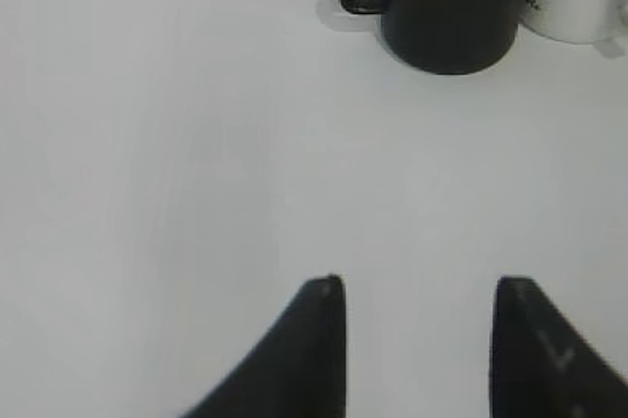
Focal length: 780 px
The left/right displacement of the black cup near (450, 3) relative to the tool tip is 2.5 cm to the right.
